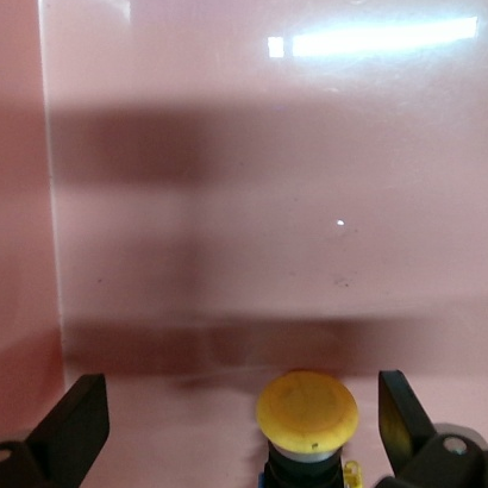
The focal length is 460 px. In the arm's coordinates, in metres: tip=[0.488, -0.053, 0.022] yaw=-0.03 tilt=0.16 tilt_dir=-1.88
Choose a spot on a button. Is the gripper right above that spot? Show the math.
Button: pixel (306, 418)
Going straight down, the gripper lands at: (250, 342)
Gap right in the image ~ 0.022 m
Gap up in the image ~ -0.015 m
Image right, in the arm's axes = (cos(yaw), sin(yaw)) = (cos(-0.03), sin(-0.03)) = (1.000, -0.030)
Image up, in the arm's axes = (-sin(yaw), cos(yaw)) = (0.030, 1.000)
Move = gap right * image right + gap up * image up = 0.022 * (1.000, -0.030) + (-0.015) * (0.030, 1.000) = (0.022, -0.016) m
Goal = tip + move = (0.488, -0.053) + (0.022, -0.016) = (0.510, -0.069) m
Length of the move = sqrt(0.022**2 + (-0.016)**2) = 0.027 m
Lined up (within 0.02 m)? 0.027 >= 0.02, so no
